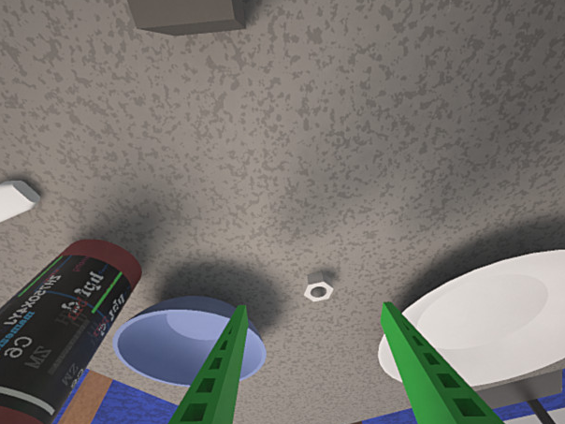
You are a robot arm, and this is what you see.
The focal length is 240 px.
Prompt: In this picture, how far from the camera is the plug?
Response: 0.128 meters.

Prompt: Which way is pixel column 185, row 147, left or right of the gripper jaws?
Response: Left.

Prompt: After a 0.095 meters push forward along its pointing axis, is the end effector still shy of the plate located at column 505, row 316?
Response: No.

Prompt: To have my jaws aim straight at the plate located at column 505, row 316, which way in my camera view: up or down?
Response: Down.

Prompt: How should I move — left/right, up/down — so the gripper aims at the plug?
Response: Left by 0.161 meters and up by 0.056 meters.

